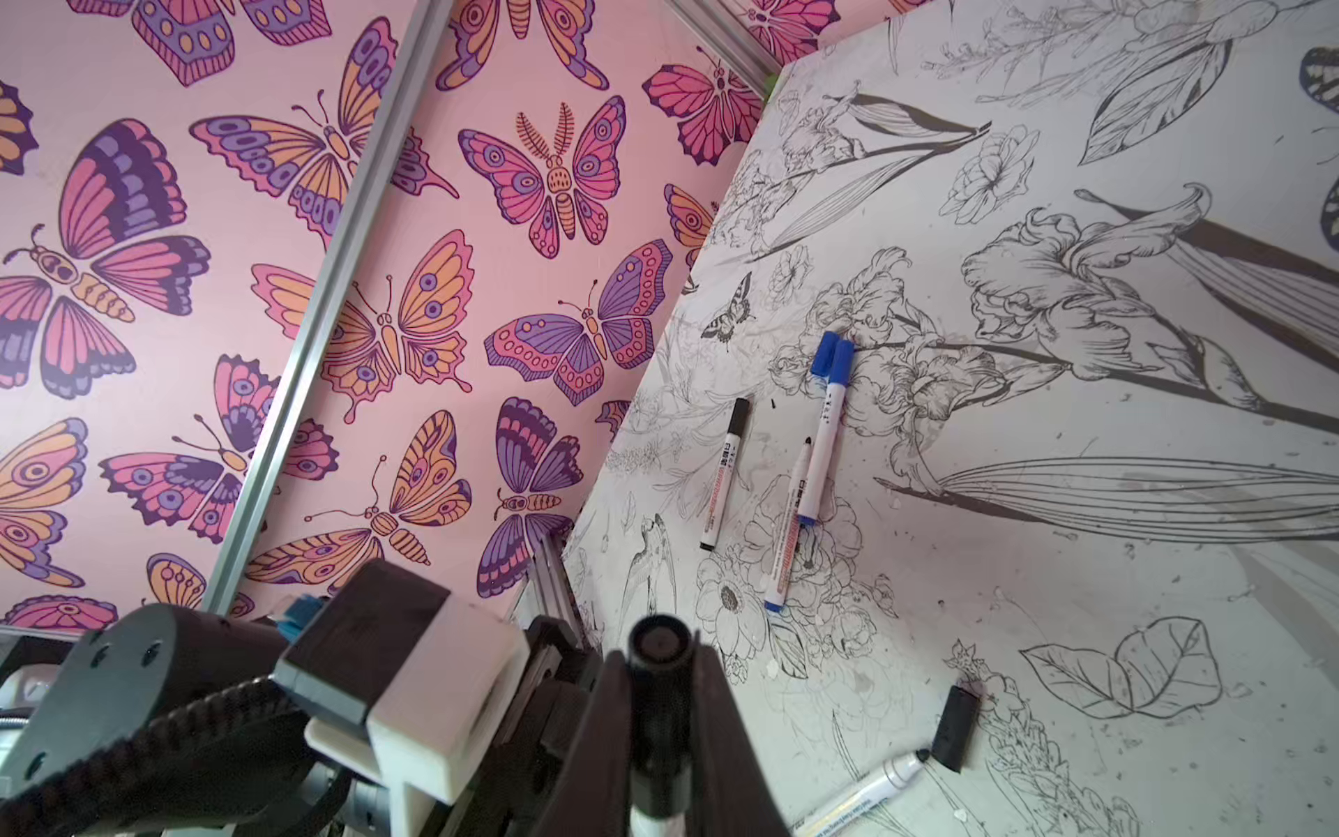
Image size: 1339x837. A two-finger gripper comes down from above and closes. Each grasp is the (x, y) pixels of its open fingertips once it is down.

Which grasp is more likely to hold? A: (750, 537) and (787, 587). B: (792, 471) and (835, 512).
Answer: B

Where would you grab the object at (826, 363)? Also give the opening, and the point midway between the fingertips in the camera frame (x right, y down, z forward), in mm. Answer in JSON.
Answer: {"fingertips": [[779, 483], [857, 456]], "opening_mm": 73, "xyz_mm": [122, 46, 363]}

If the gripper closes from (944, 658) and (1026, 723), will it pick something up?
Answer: No

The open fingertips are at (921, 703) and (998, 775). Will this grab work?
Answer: Yes

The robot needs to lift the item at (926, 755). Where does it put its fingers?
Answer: [[923, 704], [995, 776]]

